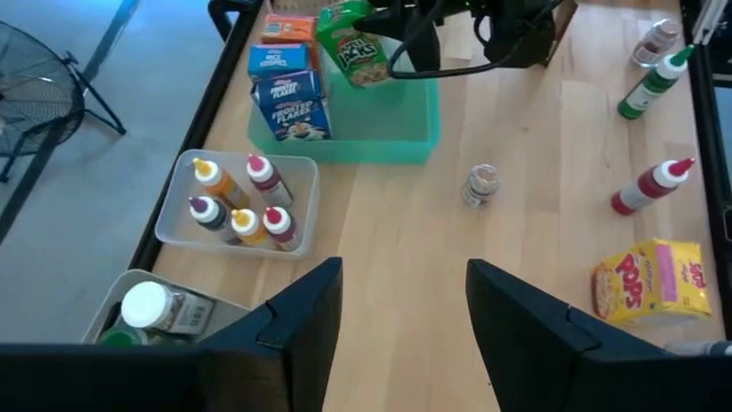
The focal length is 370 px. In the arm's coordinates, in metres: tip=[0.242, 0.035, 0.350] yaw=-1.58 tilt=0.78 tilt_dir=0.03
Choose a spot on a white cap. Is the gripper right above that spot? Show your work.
White cap: pixel (149, 298)
Going straight down, the gripper lands at: (391, 352)
Offset right in the picture ≈ -0.241 m
Offset up in the picture ≈ 0.045 m
Picture right, in the arm's axes = (cos(yaw), sin(yaw)) = (cos(-1.58), sin(-1.58)) = (-0.009, -1.000)
Picture up, in the arm's axes = (-sin(yaw), cos(yaw)) = (1.000, -0.009)
Move = offset right × picture right + offset up × picture up = -0.241 × (-0.009, -1.000) + 0.045 × (1.000, -0.009) = (0.047, 0.241) m
Goal = tip + move = (0.242, 0.035) + (0.047, 0.241) = (0.289, 0.276) m
Distance to move = √(0.047² + 0.241²) = 0.246 m
Lined up (within 0.02 m)? 0.246 ≥ 0.02, so no
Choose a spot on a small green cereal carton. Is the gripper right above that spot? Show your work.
Small green cereal carton: pixel (351, 46)
Going straight down, the gripper lands at: (391, 352)
Offset right in the picture ≈ -0.042 m
Offset up in the picture ≈ 0.358 m
Picture right, in the arm's axes = (cos(yaw), sin(yaw)) = (cos(-1.58), sin(-1.58)) = (-0.009, -1.000)
Picture up, in the arm's axes = (-sin(yaw), cos(yaw)) = (1.000, -0.009)
Move = offset right × picture right + offset up × picture up = -0.042 × (-0.009, -1.000) + 0.358 × (1.000, -0.009) = (0.358, 0.039) m
Goal = tip + move = (0.242, 0.035) + (0.358, 0.039) = (0.600, 0.074) m
Distance to move = √(0.358² + 0.039²) = 0.360 m
Lined up (within 0.02 m)? 0.360 ≥ 0.02, so no
